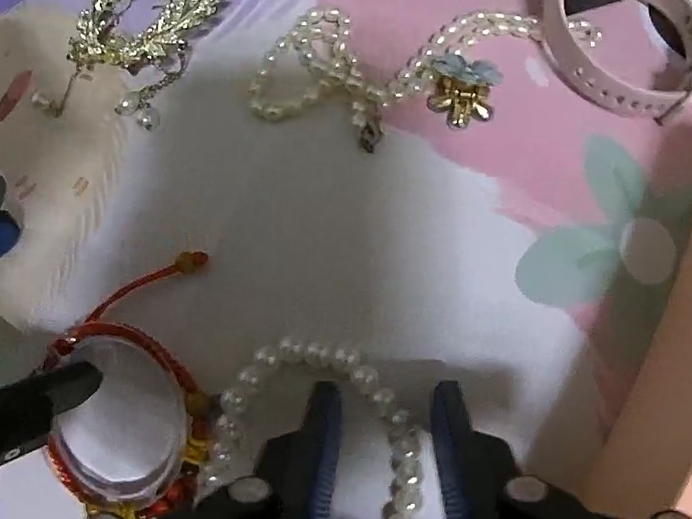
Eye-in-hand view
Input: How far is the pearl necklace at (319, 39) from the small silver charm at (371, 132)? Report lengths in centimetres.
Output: 4.2 cm
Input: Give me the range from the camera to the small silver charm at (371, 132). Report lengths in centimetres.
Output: 14.6 cm
